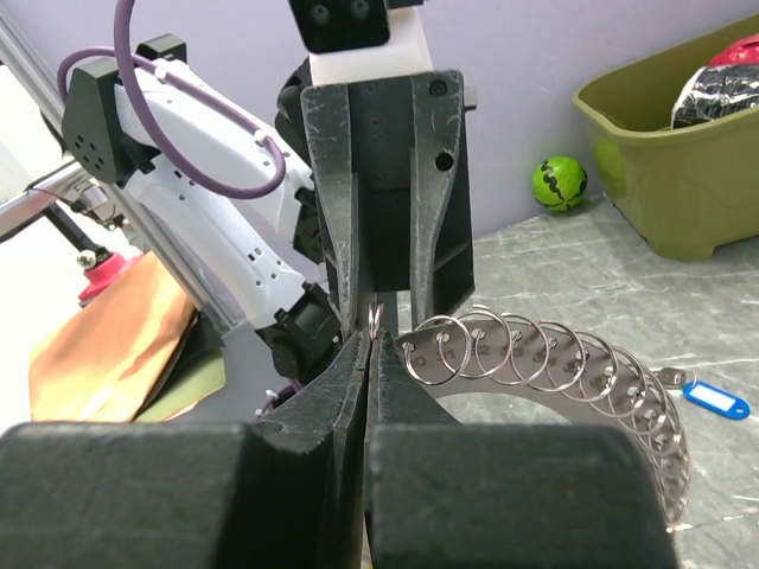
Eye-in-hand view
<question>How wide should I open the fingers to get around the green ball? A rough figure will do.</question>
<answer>about 8 cm</answer>
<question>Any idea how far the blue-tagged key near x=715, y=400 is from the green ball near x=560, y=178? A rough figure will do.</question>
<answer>about 39 cm</answer>
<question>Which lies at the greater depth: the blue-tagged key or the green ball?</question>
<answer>the green ball</answer>
